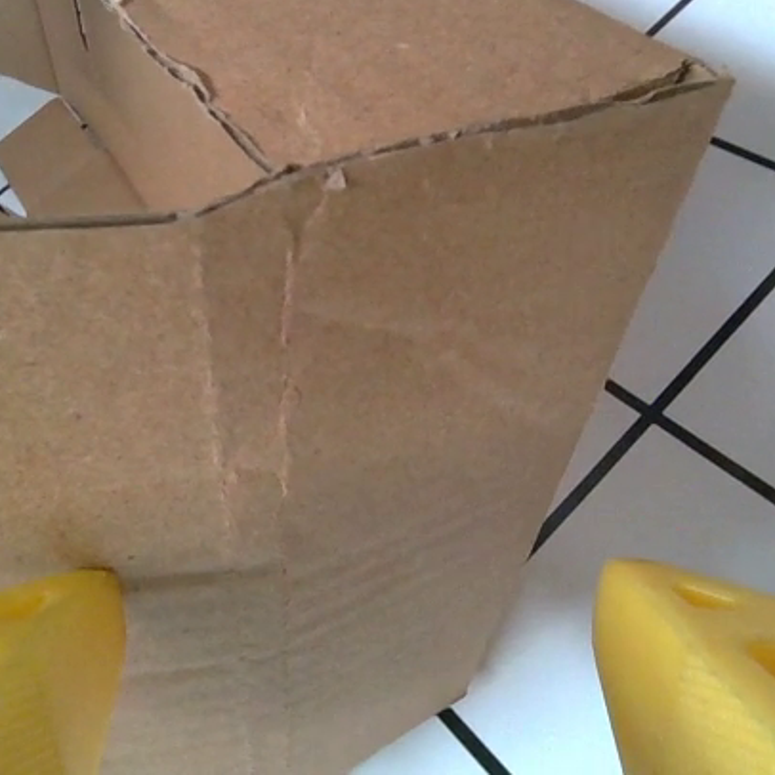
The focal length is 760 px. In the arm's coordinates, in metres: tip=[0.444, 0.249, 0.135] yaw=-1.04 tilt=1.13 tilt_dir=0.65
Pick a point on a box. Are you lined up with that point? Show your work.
Box: at (287, 392)
Where the gripper would land if lowered straight down: (473, 748)
Gap right in the image ≈ 0.000 m
Gap up in the image ≈ 0.013 m
Image right, in the arm's axes = (cos(yaw), sin(yaw)) = (cos(-1.04), sin(-1.04)) = (0.506, -0.862)
Image up, in the arm's axes = (-sin(yaw), cos(yaw)) = (0.862, 0.506)
Move = gap right × image right + gap up × image up = 0.000 × (0.506, -0.862) + 0.013 × (0.862, 0.506) = (0.011, 0.007) m
Target = tip + move = (0.444, 0.249) + (0.011, 0.007) = (0.455, 0.256) m
Distance to move = √(0.011² + 0.007²) = 0.013 m
Lined up (within 0.02 m)? 0.013 < 0.02, so yes
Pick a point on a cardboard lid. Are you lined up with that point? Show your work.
Cardboard lid: at (287, 12)
Where the gripper would land if lowered straight down: (473, 748)
Gap right in the image ≈ 0.004 m
Gap up in the image ≈ 0.059 m
Image right, in the arm's axes = (cos(yaw), sin(yaw)) = (cos(-1.04), sin(-1.04)) = (0.506, -0.862)
Image up, in the arm's axes = (-sin(yaw), cos(yaw)) = (0.862, 0.506)
Move = gap right × image right + gap up × image up = 0.004 × (0.506, -0.862) + 0.059 × (0.862, 0.506) = (0.053, 0.026) m
Target = tip + move = (0.444, 0.249) + (0.053, 0.026) = (0.497, 0.275) m
Distance to move = √(0.053² + 0.026²) = 0.059 m
Lined up (within 0.02 m)? 0.059 ≥ 0.02, so no
